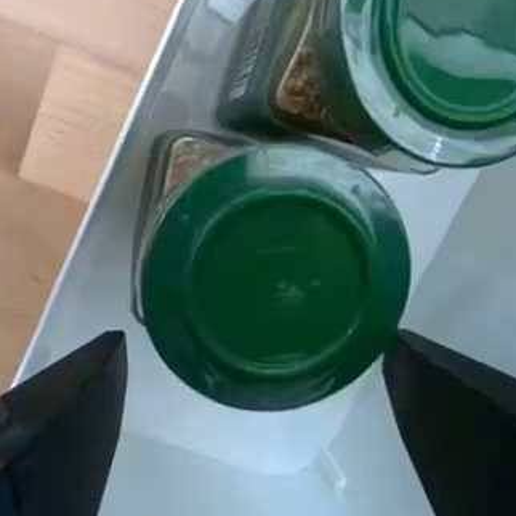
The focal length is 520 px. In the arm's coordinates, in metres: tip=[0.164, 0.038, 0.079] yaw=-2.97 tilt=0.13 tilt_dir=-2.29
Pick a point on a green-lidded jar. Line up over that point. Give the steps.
Green-lidded jar: at (427, 71)
Where the gripper would land: (265, 350)
Gap right in the picture ≈ 0.019 m
Gap up in the picture ≈ 0.053 m
Picture right, in the arm's axes = (cos(yaw), sin(yaw)) = (cos(-2.97), sin(-2.97)) = (-0.985, -0.171)
Picture up, in the arm's axes = (-sin(yaw), cos(yaw)) = (0.171, -0.985)
Move = gap right · picture right + gap up · picture up = 0.019 · (-0.985, -0.171) + 0.053 · (0.171, -0.985) = (-0.010, -0.055) m
Target = tip + move = (0.164, 0.038) + (-0.010, -0.055) = (0.154, -0.017) m
Distance to move = √((-0.010)² + (-0.055)²) = 0.056 m
Lined up before the move (within 0.02 m)? 0.056 ≥ 0.02, so no
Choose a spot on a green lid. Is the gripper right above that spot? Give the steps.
Green lid: at (276, 279)
Where the gripper would land: (265, 350)
Gap right in the picture ≈ -0.002 m
Gap up in the picture ≈ 0.021 m
Picture right, in the arm's axes = (cos(yaw), sin(yaw)) = (cos(-2.97), sin(-2.97)) = (-0.985, -0.171)
Picture up, in the arm's axes = (-sin(yaw), cos(yaw)) = (0.171, -0.985)
Move = gap right · picture right + gap up · picture up = -0.002 · (-0.985, -0.171) + 0.021 · (0.171, -0.985) = (0.006, -0.020) m
Target = tip + move = (0.164, 0.038) + (0.006, -0.020) = (0.170, 0.018) m
Distance to move = √(0.006² + (-0.020)²) = 0.021 m
Lined up (within 0.02 m)? 0.021 ≥ 0.02, so no
